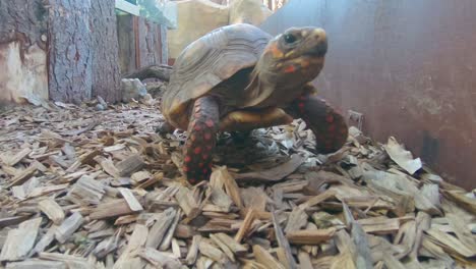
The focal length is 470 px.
**Question:** Is the large wood chip seen at (273,171) at less than 0.3 m from the camera? Write 1 for yes and 0 for no.
**Answer:** 0

**Question:** What is the distance between the camera and the tortoise seen at (248,89), in meters? No need to be exact. Leave out the unit.
**Answer:** 0.75

**Question:** What's the camera depth reading for pixel (426,153), in meters? No need to be exact. Leave out the unit.
**Answer:** 0.76

**Question:** What's the z-distance of pixel (422,21) from the camera, in meters? No need to be exact. Leave out the unit.
**Answer:** 0.76

**Question:** Estimate the camera's range to pixel (201,214). Answer in meters. No need to be exact. Leave out the unit.
**Answer:** 0.61

**Question:** Work out how far pixel (381,130) is from the camera's viewpoint. Answer in meters. No need to be exact. Leave out the unit.
**Answer:** 0.90

**Question:** Please compute the straight-line distance between the large wood chip seen at (273,171) and pixel (381,130). Answer in meters. No need to be exact. Leave out the unit.
**Answer:** 0.28

